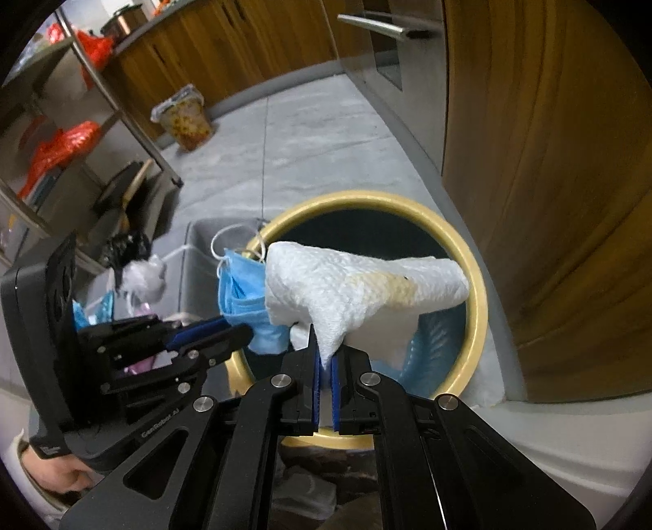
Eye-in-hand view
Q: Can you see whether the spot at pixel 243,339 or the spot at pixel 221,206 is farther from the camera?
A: the spot at pixel 221,206
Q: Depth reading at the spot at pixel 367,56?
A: 55.9 cm
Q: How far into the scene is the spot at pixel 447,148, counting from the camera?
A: 37.2 cm
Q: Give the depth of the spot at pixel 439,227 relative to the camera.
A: 22.9 cm
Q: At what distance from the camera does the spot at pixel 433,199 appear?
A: 56.6 cm
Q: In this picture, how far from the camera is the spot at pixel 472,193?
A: 34.1 cm
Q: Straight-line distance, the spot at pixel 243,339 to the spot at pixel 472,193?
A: 38.1 cm
